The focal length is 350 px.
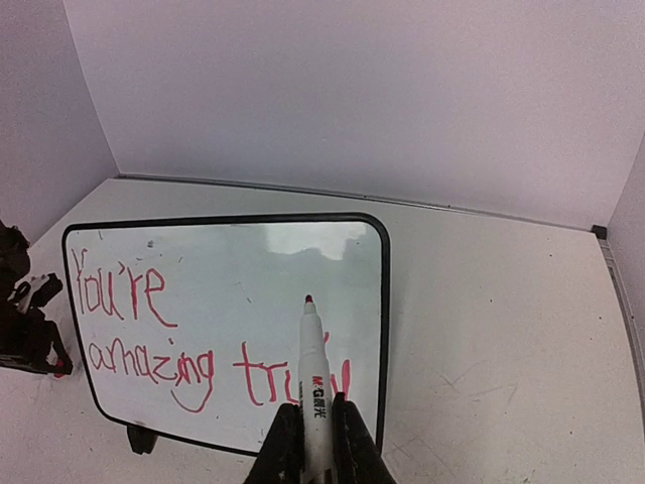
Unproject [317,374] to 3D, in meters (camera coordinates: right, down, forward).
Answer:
(0.001, 0.040, 0.102)

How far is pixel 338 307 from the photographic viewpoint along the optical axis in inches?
9.24

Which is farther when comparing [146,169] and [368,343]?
[146,169]

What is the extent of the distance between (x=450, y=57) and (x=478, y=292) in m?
0.325

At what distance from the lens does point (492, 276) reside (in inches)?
16.69

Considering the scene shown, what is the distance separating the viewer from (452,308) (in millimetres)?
397

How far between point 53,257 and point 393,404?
0.677 meters

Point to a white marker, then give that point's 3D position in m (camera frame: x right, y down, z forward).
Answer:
[312,353], at (-0.001, 0.036, 0.110)

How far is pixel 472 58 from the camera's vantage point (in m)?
0.405

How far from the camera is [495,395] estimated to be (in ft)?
0.996

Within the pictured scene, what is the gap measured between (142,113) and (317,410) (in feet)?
2.649

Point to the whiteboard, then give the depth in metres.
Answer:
[262,257], 0.239 metres

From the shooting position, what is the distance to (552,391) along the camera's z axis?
290mm

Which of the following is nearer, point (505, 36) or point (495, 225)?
point (505, 36)

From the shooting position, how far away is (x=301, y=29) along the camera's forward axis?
465 millimetres

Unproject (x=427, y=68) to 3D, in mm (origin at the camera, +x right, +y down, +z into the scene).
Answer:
(163, -255, 441)

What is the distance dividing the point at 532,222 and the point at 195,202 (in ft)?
2.041

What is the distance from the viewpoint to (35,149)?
0.613 meters

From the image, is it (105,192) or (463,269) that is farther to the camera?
(105,192)
